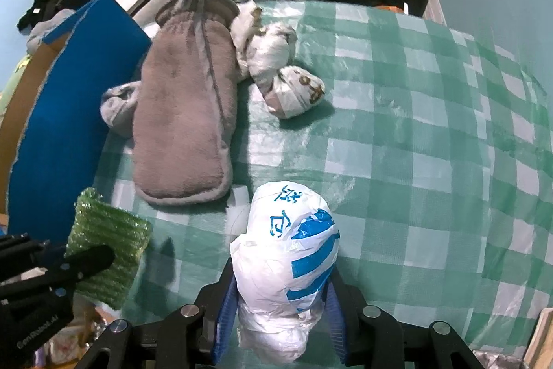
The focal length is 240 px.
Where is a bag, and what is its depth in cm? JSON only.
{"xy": [285, 262], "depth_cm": 8.5}
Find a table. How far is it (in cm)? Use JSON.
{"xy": [428, 187], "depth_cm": 16.4}
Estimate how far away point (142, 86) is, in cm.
17.8
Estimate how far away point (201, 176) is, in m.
0.172
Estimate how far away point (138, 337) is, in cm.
6.4
